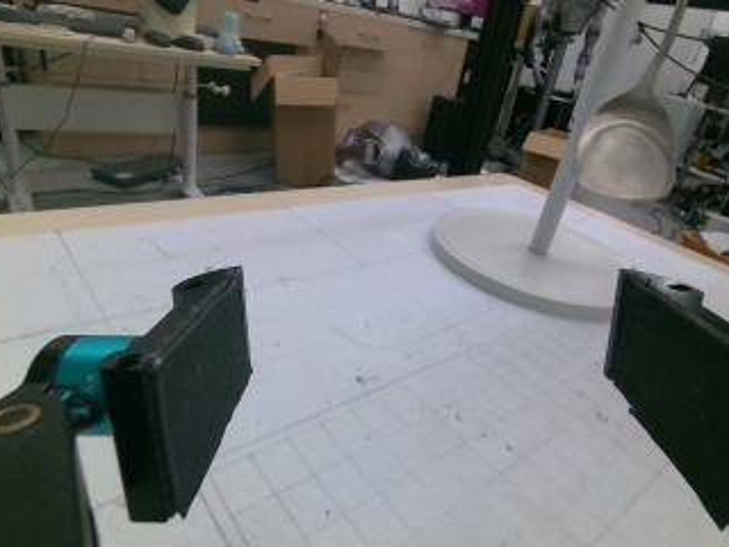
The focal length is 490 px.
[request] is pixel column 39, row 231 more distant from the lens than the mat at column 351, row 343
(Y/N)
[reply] Y
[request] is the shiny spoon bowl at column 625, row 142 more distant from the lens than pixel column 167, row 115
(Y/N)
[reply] N
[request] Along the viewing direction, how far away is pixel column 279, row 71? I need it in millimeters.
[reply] about 2432 millimeters
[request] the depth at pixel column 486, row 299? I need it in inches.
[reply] about 15.6 inches
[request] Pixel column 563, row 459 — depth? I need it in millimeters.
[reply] about 254 millimeters
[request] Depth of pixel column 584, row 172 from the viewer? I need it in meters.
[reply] about 0.410 meters
